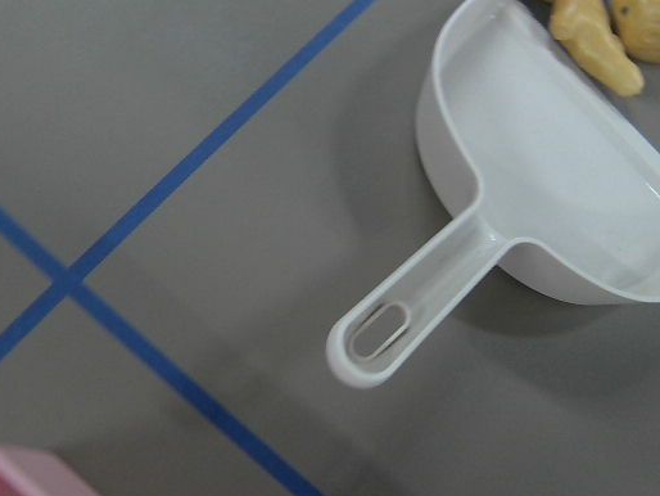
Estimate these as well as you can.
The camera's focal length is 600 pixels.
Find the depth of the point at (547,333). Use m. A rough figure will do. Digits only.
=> 0.37
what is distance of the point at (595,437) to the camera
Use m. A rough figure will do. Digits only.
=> 0.35
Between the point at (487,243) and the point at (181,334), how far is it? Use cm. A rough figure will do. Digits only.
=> 18
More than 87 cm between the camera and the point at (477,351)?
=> No.
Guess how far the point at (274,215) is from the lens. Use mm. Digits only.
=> 358
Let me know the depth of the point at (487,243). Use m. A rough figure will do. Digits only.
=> 0.33
